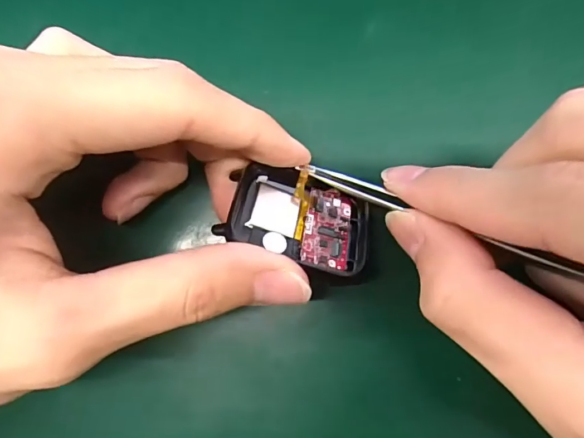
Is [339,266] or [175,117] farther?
[339,266]

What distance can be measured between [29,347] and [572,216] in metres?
0.119

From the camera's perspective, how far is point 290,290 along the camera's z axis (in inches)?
4.71

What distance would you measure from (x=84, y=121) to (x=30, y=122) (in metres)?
0.010

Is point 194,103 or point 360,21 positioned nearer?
point 194,103

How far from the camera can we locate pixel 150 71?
10.4 centimetres

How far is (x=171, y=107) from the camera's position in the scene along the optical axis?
10.5cm

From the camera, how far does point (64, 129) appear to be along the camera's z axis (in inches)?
3.66

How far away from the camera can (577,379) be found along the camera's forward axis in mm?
93

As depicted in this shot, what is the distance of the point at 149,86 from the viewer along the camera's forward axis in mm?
102

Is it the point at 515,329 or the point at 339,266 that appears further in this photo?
the point at 339,266

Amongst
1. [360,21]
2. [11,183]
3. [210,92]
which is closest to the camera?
[11,183]

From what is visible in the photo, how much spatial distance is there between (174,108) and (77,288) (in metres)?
0.049

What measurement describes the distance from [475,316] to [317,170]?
0.215 feet

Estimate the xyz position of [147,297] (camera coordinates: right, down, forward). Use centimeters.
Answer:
(-3.6, 1.9, 10.7)

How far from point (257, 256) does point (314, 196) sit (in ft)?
0.119

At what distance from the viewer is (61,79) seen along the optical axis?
96 mm

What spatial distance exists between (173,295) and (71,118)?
47 millimetres

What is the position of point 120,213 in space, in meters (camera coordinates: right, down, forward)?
(-0.055, -0.002, 0.139)

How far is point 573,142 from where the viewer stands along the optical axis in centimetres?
9.6

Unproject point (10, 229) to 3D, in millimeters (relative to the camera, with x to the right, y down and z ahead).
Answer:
(-63, 2, 97)

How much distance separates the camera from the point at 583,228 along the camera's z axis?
0.087 meters

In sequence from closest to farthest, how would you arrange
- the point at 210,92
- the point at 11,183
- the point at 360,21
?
the point at 11,183, the point at 210,92, the point at 360,21
